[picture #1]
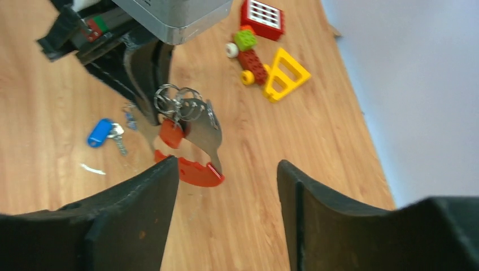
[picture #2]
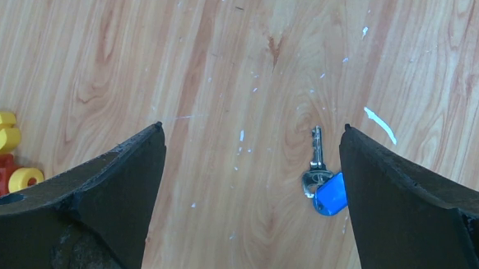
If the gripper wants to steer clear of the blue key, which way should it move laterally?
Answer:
Left
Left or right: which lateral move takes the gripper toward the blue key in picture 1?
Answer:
Left
